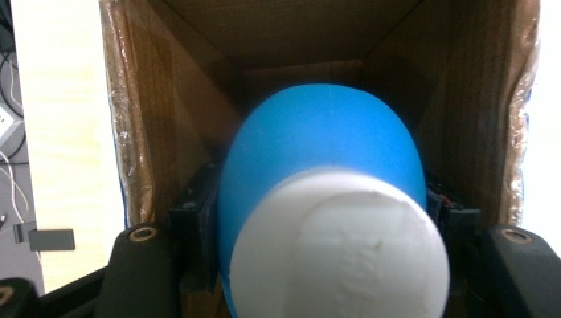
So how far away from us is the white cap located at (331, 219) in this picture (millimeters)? approximately 55 millimeters
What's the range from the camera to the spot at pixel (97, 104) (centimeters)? approximately 26.0 centimeters
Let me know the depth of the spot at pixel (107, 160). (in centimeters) approximately 26.4 centimeters
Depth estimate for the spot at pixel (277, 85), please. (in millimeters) approximately 222 millimeters
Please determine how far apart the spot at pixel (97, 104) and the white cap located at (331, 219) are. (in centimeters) approximately 27.8 centimeters
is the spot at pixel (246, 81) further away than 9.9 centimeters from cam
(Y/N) Y
